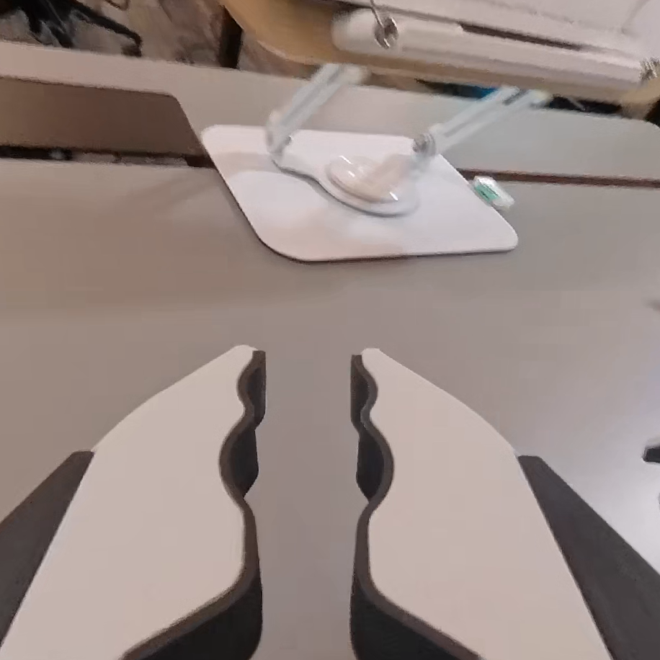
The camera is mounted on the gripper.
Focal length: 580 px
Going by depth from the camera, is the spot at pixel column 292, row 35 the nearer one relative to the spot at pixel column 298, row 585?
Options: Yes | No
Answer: No
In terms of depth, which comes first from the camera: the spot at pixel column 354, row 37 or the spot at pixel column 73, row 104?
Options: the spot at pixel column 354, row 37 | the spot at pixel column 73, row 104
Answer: the spot at pixel column 354, row 37
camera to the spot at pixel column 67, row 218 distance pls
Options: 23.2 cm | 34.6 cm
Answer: 34.6 cm
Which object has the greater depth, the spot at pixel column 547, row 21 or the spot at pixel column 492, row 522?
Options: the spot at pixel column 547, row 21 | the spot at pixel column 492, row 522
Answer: the spot at pixel column 547, row 21
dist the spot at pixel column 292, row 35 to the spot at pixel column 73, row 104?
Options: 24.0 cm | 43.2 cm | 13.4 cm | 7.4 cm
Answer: 24.0 cm
